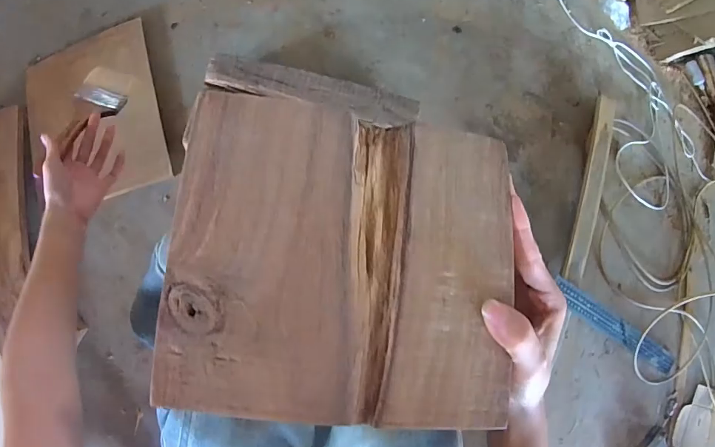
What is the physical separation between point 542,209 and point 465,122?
222 mm

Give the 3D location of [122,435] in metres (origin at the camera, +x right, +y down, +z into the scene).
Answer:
(-0.372, 0.336, 0.598)

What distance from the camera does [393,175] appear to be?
266 millimetres

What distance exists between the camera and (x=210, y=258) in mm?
223

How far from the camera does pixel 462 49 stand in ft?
2.732

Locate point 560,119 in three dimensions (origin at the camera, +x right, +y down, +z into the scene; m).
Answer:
(0.420, -0.222, 0.860)

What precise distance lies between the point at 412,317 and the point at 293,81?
501 millimetres

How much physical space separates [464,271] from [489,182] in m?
0.059

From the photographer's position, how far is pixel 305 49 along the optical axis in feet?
2.511

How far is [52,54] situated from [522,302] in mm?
843

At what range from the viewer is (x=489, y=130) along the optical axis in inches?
31.96

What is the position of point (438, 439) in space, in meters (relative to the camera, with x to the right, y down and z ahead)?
(0.067, 0.166, 0.322)

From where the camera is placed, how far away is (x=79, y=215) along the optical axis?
412 mm

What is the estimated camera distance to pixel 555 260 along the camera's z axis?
812mm

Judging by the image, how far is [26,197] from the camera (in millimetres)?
586

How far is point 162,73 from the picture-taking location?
702mm

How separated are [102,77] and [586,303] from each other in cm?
87.1
